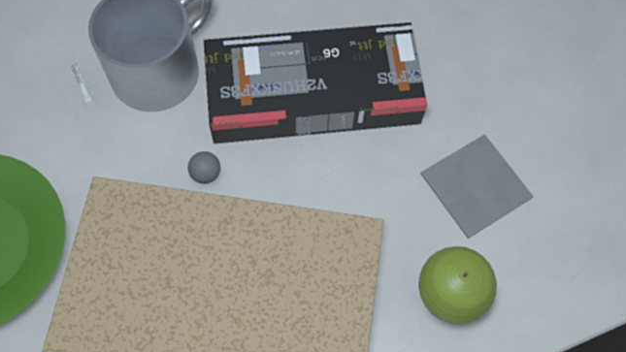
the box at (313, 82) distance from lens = 64.3 centimeters.
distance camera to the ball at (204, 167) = 62.5 centimeters.
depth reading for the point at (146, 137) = 66.3 centimeters.
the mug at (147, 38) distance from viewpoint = 69.6 centimeters.
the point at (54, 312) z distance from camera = 57.7 centimeters.
